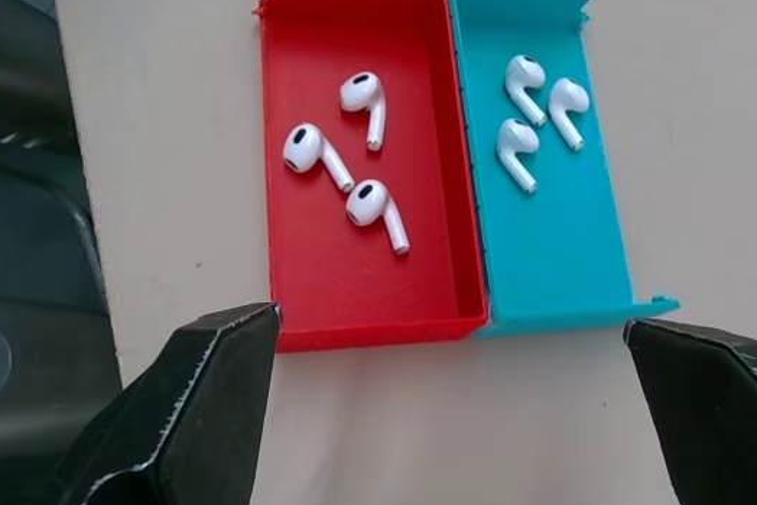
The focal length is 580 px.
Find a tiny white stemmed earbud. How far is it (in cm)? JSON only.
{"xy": [567, 97], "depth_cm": 24.7}
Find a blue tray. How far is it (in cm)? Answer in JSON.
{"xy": [558, 275], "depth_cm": 22.9}
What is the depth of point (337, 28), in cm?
24.3
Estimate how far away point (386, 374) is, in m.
0.21
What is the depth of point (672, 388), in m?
0.09
